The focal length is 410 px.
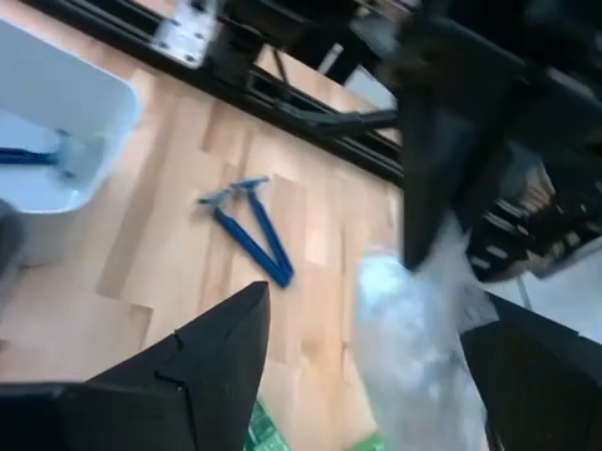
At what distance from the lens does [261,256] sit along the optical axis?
39.6 cm

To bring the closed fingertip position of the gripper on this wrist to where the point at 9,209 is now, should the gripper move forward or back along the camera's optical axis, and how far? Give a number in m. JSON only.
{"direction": "forward", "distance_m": 0.124}

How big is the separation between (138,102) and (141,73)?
17.0 centimetres

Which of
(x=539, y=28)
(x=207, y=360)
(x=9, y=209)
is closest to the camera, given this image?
(x=207, y=360)

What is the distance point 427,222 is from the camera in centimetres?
13.9

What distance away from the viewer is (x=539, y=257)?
2.259ft

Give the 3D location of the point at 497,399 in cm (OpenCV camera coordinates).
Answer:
(4.2, 3.7, 8.3)

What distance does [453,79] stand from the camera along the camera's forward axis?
0.123 meters

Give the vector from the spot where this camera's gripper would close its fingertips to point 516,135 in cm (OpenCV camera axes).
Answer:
(5.5, -5.0, 2.2)

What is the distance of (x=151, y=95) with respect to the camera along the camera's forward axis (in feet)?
1.479

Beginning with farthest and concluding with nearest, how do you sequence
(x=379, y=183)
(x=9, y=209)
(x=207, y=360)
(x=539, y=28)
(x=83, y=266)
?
(x=379, y=183) > (x=83, y=266) > (x=9, y=209) > (x=539, y=28) > (x=207, y=360)

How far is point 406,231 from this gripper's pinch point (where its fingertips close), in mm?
47

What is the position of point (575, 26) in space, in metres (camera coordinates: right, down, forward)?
(0.087, -0.063, 0.123)

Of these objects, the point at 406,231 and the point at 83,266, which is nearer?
the point at 406,231

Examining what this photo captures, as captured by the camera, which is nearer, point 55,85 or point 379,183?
point 55,85

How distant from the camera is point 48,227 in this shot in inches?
9.80

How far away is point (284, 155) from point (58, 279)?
289 millimetres

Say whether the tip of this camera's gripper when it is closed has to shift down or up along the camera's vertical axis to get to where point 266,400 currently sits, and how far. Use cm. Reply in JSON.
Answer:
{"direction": "down", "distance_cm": 12.0}

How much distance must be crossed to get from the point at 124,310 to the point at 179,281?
0.049 metres

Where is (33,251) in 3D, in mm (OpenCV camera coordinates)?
(-168, 16, 265)

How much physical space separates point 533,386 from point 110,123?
0.361 metres

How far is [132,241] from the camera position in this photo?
345 millimetres

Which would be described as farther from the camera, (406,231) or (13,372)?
(13,372)

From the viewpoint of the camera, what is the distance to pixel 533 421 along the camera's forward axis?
7.1cm

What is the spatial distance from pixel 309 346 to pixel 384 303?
24.5cm

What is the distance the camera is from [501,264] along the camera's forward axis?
2.350 feet
